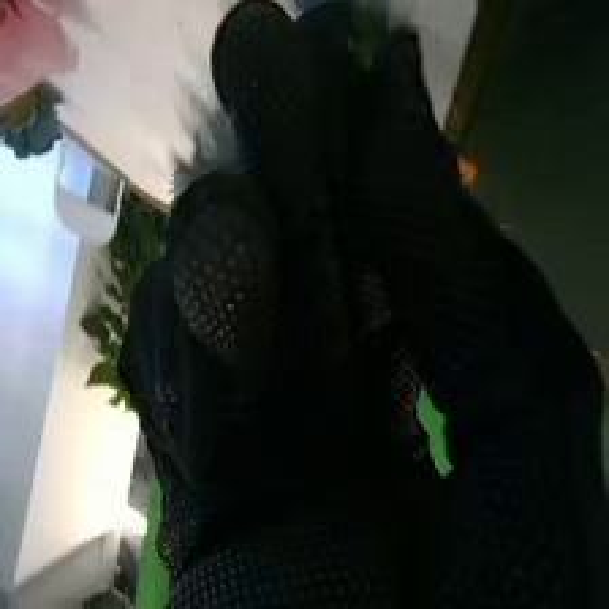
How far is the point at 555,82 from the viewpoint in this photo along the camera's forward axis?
75 millimetres

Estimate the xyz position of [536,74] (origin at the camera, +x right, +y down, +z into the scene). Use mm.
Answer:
(57, -32, 75)

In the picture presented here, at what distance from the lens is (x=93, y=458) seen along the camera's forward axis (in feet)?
8.948

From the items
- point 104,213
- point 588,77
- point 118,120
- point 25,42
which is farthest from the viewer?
point 104,213

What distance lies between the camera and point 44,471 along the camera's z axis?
7.833ft

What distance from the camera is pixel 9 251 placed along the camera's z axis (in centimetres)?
239.2

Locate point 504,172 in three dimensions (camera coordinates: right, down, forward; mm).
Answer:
(68, -25, 105)

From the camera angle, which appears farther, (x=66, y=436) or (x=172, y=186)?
(x=66, y=436)

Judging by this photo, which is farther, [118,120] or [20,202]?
[20,202]

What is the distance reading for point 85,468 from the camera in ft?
8.770

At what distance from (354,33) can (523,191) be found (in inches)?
2.76

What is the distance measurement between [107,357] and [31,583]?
1122mm

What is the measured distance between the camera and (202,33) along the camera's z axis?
0.113 meters

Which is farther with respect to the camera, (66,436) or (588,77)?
(66,436)

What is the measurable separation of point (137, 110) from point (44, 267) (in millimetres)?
2932

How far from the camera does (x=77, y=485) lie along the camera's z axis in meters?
2.635

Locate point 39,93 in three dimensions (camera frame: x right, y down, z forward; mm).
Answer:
(-192, -84, 218)

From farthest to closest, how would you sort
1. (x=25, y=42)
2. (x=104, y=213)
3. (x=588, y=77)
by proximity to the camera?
(x=104, y=213) → (x=25, y=42) → (x=588, y=77)

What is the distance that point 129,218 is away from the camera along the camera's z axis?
2.611m

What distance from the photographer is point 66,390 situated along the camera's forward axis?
2.439m

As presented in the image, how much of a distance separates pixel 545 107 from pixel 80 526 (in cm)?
355.1

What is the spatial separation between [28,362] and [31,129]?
292.1 cm

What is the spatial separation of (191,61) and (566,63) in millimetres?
126
